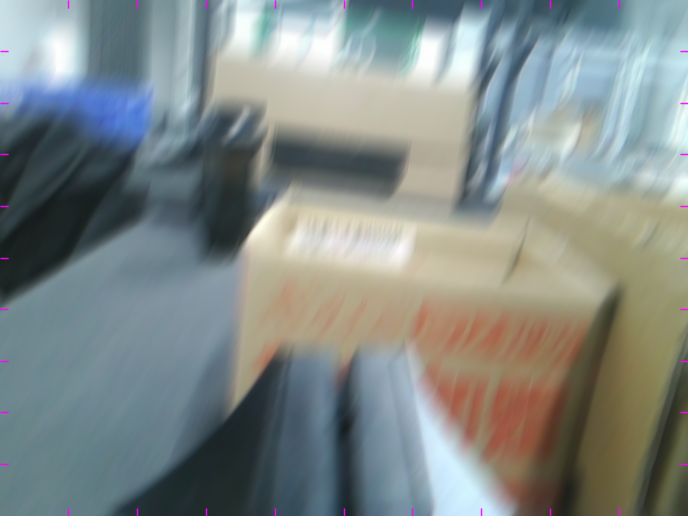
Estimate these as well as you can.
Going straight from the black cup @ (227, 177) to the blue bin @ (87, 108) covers 29 inches.
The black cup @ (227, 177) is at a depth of 29 inches.
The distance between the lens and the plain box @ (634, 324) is 11 inches.
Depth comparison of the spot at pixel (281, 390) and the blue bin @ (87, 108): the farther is the blue bin @ (87, 108).
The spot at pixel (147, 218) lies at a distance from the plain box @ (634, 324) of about 32 inches.
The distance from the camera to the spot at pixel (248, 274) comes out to 12 inches.
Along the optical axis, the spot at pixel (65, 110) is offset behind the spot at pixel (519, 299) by 38 inches.
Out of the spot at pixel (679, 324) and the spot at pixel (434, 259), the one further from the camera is the spot at pixel (434, 259).
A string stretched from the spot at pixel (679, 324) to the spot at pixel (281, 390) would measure 9 inches.
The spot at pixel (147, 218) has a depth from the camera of 37 inches.
